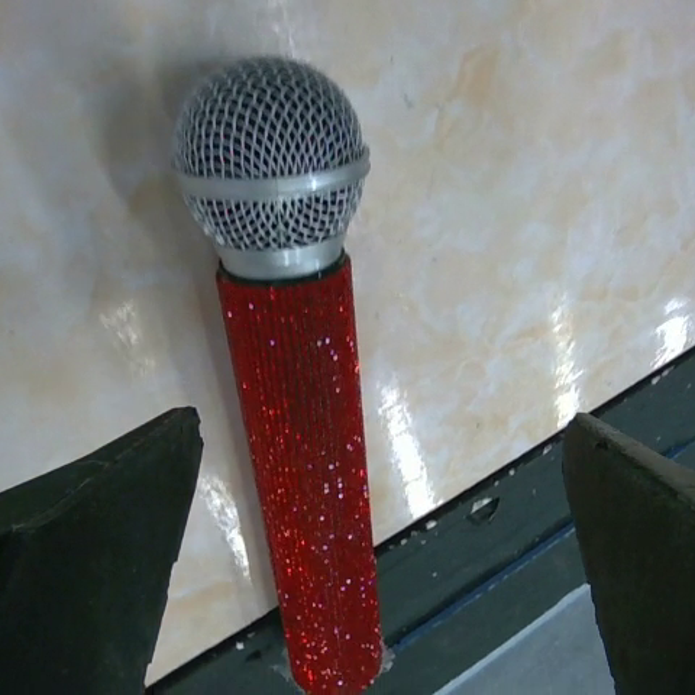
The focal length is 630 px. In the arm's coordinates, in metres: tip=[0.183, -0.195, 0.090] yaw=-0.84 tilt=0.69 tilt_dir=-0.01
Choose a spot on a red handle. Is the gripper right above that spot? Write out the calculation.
Red handle: pixel (290, 319)
Going straight down, the gripper lands at: (309, 369)
Offset right in the image ≈ -0.005 m
Offset up in the image ≈ 0.017 m
Image right, in the arm's axes = (cos(yaw), sin(yaw)) = (cos(-0.84), sin(-0.84)) = (0.667, -0.745)
Image up, in the arm's axes = (-sin(yaw), cos(yaw)) = (0.745, 0.667)
Move = offset right × image right + offset up × image up = -0.005 × (0.667, -0.745) + 0.017 × (0.745, 0.667) = (0.009, 0.015) m
Goal = tip + move = (0.183, -0.195) + (0.009, 0.015) = (0.192, -0.180) m
Length of the move = √(0.009² + 0.015²) = 0.017 m
Lined up (within 0.02 m)? 0.017 < 0.02, so yes
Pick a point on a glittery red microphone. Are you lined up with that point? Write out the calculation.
Glittery red microphone: pixel (268, 144)
Going straight down, the gripper lands at: (309, 369)
Offset right in the image ≈ -0.012 m
Offset up in the image ≈ 0.063 m
Image right, in the arm's axes = (cos(yaw), sin(yaw)) = (cos(-0.84), sin(-0.84)) = (0.667, -0.745)
Image up, in the arm's axes = (-sin(yaw), cos(yaw)) = (0.745, 0.667)
Move = offset right × image right + offset up × image up = -0.012 × (0.667, -0.745) + 0.063 × (0.745, 0.667) = (0.039, 0.051) m
Goal = tip + move = (0.183, -0.195) + (0.039, 0.051) = (0.222, -0.144) m
Length of the move = √(0.039² + 0.051²) = 0.064 m
Lined up (within 0.02 m)? 0.064 ≥ 0.02, so no
